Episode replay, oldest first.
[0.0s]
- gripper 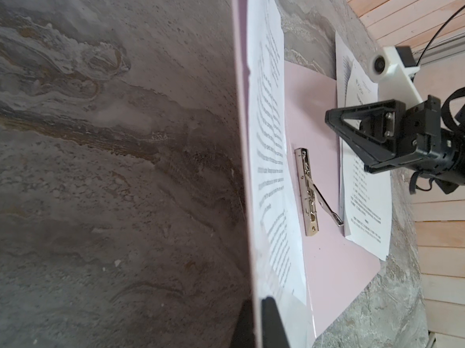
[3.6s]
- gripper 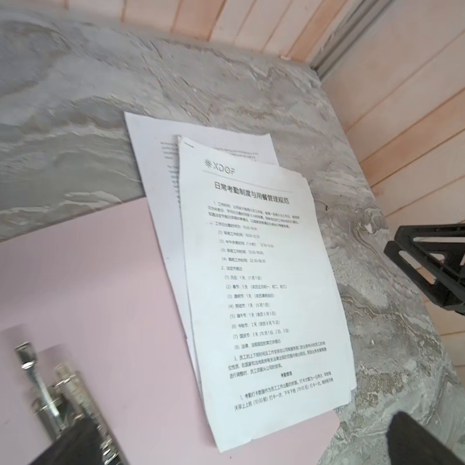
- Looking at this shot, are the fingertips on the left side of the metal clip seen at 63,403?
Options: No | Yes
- No
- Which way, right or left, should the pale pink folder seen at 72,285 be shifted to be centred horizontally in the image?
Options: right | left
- right
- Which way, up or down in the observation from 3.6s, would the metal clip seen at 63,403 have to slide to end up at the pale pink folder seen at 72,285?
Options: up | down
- up
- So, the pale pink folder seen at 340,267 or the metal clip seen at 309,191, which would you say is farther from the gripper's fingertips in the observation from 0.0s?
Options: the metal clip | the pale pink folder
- the pale pink folder
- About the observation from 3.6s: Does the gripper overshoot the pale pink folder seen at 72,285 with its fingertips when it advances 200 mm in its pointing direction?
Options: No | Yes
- Yes
